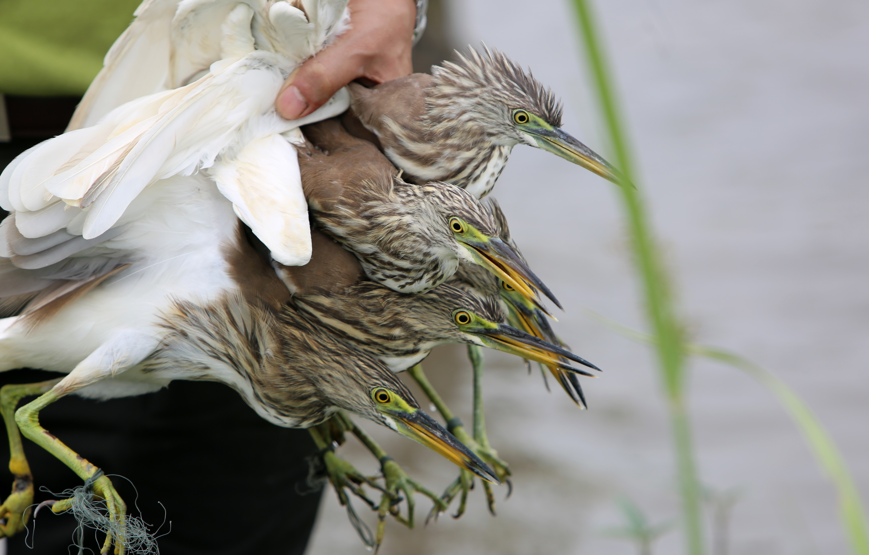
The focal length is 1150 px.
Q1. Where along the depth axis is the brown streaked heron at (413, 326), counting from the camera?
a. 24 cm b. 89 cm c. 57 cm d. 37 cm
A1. c. 57 cm

